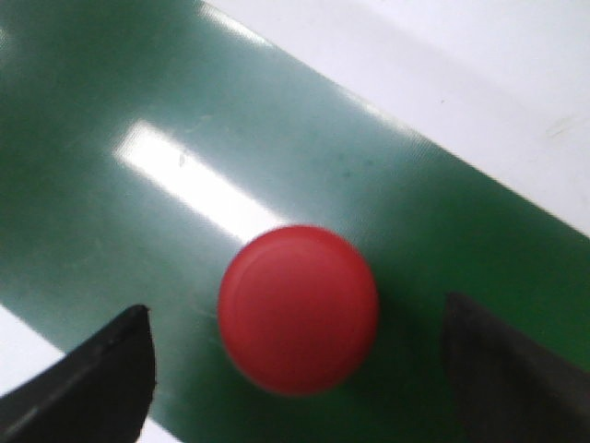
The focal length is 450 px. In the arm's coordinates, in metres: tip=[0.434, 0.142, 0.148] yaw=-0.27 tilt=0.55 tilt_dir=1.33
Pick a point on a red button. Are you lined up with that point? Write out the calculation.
Red button: pixel (298, 306)
Spot straight below the gripper: (303, 335)
Offset right in the picture: about -0.001 m
Offset up in the picture: about 0.007 m
Picture right, in the arm's axes = (cos(yaw), sin(yaw)) = (cos(-0.27), sin(-0.27)) = (0.964, -0.267)
Picture up, in the arm's axes = (-sin(yaw), cos(yaw)) = (0.267, 0.964)
Move = offset right * picture right + offset up * picture up = -0.001 * (0.964, -0.267) + 0.007 * (0.267, 0.964) = (0.001, 0.007) m
New position = tip + move = (0.434, 0.142) + (0.001, 0.007) = (0.435, 0.149) m
Distance to move = sqrt(0.001^2 + 0.007^2) = 0.007 m
Lined up (within 0.02 m)? 0.007 < 0.02, so yes
